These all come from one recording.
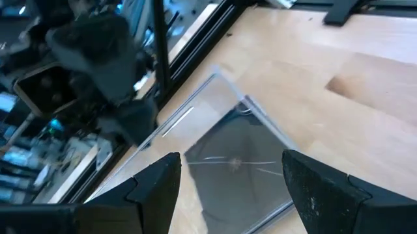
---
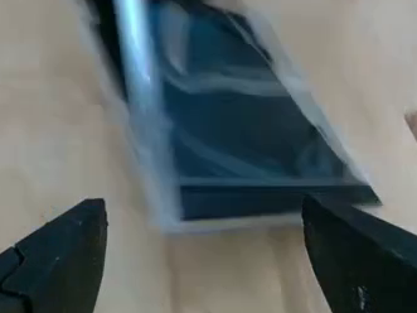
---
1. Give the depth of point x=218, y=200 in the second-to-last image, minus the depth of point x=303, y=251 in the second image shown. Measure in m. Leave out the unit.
0.04
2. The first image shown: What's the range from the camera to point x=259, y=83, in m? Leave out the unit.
0.26
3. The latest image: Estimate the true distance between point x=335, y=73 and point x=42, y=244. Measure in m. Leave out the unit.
0.20
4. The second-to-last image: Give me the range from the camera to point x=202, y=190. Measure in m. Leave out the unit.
0.24
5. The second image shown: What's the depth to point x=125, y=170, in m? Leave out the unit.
0.20
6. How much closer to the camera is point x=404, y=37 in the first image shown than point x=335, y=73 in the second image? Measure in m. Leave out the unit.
0.07
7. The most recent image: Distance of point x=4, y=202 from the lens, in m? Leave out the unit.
0.18
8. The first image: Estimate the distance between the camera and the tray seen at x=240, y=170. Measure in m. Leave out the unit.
0.22
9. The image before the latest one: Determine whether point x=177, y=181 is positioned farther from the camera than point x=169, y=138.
No.
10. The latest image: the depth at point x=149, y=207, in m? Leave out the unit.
0.19
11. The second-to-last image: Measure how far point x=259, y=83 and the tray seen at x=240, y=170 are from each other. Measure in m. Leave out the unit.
0.11
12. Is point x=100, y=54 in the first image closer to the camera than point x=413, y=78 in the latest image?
Yes.
